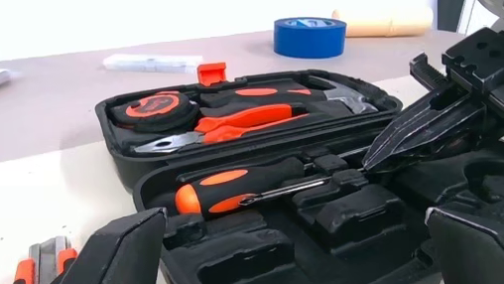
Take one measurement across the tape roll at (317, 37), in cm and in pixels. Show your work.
Physical span ~ 10.9 cm
Edge pixels: (274, 37), (344, 37)
Span in the image = 344 - 274 = 70 px
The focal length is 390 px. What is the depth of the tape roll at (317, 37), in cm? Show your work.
Distance = focal length * physical span / span in the image = 390 * 10.9 / 70 = 60.7 cm
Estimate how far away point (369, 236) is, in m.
0.21
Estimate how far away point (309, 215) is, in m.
0.21
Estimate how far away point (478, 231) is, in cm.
8.1
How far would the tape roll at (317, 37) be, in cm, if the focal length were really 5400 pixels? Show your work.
Distance = focal length * physical span / span in the image = 5400 * 10.9 / 70 = 840.9 cm
